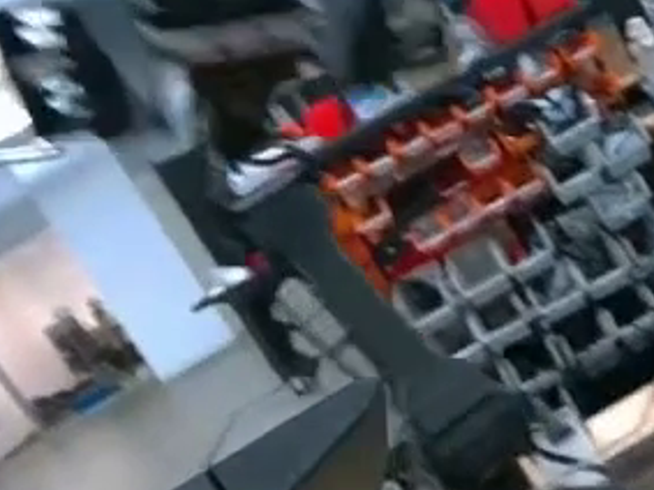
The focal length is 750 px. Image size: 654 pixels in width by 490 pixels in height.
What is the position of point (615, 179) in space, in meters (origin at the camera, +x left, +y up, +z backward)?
(-0.860, 0.201, -2.122)

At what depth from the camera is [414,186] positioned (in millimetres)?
2261

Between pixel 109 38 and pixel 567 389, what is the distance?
2121 millimetres

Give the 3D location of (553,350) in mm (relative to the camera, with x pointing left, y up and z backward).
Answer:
(-688, -320, -2184)

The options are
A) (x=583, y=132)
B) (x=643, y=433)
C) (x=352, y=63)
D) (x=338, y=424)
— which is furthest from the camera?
(x=583, y=132)

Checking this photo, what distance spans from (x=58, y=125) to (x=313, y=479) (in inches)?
11.44

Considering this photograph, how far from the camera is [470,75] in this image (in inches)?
85.01

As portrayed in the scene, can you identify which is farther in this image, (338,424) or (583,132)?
(583,132)

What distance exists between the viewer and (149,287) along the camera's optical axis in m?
5.14

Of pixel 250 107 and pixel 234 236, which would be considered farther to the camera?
pixel 234 236

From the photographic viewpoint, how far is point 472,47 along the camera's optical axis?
2.19 meters

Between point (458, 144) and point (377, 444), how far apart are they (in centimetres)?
216.5

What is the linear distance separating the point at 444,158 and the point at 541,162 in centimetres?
29.1

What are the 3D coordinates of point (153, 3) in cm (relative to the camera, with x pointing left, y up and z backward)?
(6.7, 9.7, -32.6)

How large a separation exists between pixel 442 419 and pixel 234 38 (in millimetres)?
319

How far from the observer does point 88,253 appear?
16.882ft

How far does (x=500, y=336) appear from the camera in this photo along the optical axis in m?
2.18

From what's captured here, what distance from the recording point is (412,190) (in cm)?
226.3

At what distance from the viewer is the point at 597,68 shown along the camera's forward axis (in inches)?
85.91

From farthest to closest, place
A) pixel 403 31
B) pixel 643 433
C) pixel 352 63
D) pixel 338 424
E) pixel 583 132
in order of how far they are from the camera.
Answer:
1. pixel 583 132
2. pixel 643 433
3. pixel 403 31
4. pixel 352 63
5. pixel 338 424

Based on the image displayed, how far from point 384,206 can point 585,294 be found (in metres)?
0.66

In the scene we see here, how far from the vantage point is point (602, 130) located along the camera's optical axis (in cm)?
214.2
